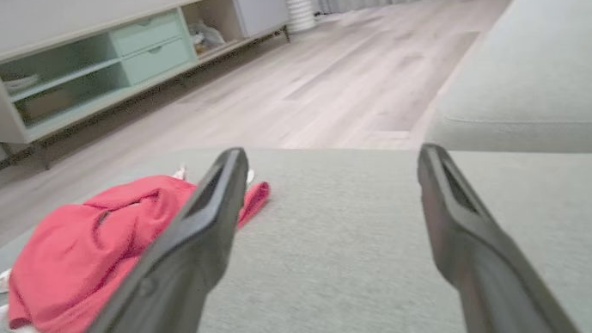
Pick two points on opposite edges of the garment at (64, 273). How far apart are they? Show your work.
True size ≈ 14.7 cm
Edges: (23, 326), (137, 181)
Size in the image = sqrt((137 - 23)^2 + (326 - 181)^2) = 184 px
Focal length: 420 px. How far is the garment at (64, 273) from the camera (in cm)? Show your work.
Distance = focal length * true size / size in the image = 420 * 14.7 / 184 = 33.6 cm
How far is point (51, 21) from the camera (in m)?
2.127
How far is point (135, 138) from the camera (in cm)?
194.8
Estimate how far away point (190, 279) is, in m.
0.073
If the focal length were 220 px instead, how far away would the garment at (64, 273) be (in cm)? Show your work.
Distance = focal length * true size / size in the image = 220 * 14.7 / 184 = 17.6 cm
